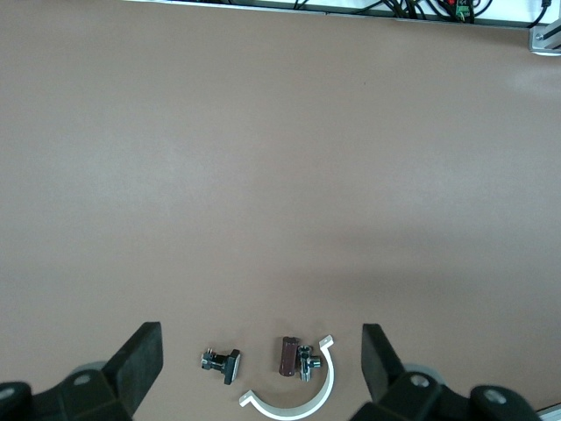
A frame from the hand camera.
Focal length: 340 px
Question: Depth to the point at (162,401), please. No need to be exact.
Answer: Somewhere near 61 cm.

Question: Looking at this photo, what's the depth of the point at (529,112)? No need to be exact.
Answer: Its depth is about 62 cm.

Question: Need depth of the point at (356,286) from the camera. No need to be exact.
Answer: Depth: 62 cm.

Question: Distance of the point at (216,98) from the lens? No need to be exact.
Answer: I'd say 59 cm.

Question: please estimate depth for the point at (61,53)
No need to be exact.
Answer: That's 57 cm.

